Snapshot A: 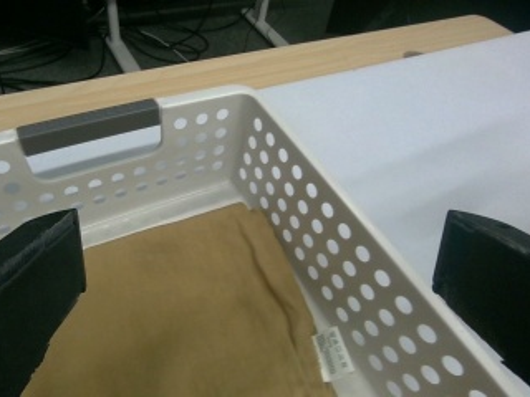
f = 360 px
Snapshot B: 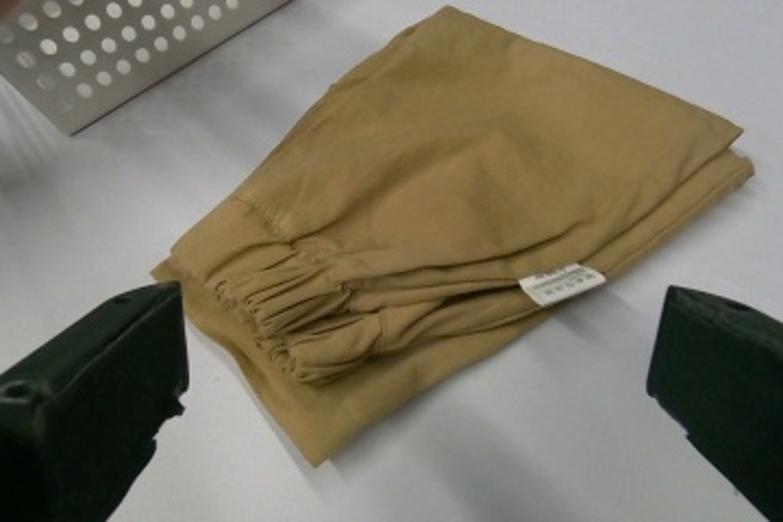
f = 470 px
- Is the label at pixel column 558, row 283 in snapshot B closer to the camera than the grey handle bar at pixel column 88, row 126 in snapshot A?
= Yes
